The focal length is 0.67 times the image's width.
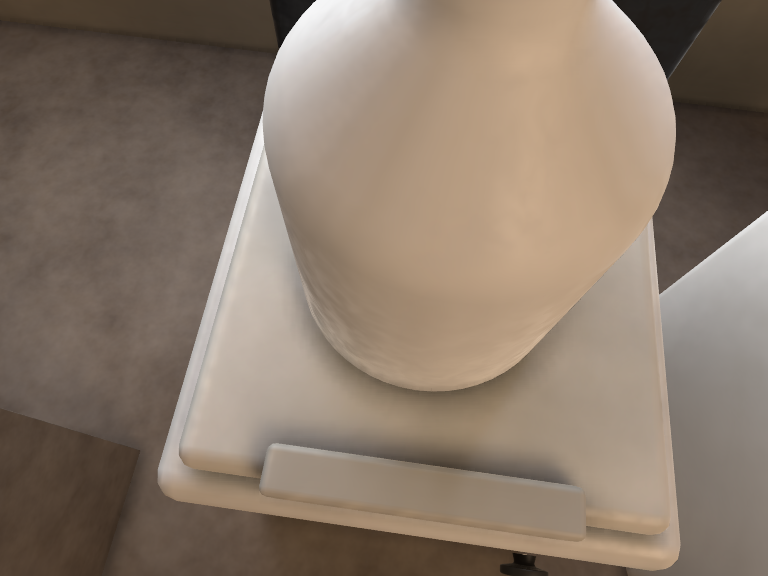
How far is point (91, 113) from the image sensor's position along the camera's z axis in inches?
74.59

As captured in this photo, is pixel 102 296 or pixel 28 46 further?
pixel 28 46

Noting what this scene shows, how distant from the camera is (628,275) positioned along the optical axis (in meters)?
0.758

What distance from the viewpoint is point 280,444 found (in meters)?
0.626

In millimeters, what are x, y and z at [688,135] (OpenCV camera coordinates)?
(1118, -560, 1926)

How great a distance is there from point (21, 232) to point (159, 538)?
107.1 cm

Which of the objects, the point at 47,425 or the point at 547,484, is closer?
the point at 547,484

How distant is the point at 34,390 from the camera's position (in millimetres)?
1490

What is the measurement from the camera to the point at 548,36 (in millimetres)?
323

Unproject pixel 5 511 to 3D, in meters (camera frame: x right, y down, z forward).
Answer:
(-0.673, 0.397, 0.933)

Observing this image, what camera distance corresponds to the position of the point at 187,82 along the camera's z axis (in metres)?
1.965

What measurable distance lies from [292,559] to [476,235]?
1.251 metres

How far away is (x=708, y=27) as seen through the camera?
1.699m

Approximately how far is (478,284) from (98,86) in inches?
81.43

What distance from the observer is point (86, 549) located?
1.221 metres

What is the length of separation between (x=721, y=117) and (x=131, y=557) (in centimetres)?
240.2

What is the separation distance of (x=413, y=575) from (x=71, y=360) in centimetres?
113.0

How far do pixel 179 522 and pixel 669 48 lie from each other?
1.465 m

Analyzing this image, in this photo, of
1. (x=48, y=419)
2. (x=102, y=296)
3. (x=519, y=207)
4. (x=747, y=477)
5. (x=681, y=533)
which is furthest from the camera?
(x=102, y=296)

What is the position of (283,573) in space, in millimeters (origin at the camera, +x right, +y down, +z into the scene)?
(-253, 720, 1323)

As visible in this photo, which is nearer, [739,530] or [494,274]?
[494,274]

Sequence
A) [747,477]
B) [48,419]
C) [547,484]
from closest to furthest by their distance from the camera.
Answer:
1. [547,484]
2. [747,477]
3. [48,419]

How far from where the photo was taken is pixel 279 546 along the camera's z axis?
134.7 cm
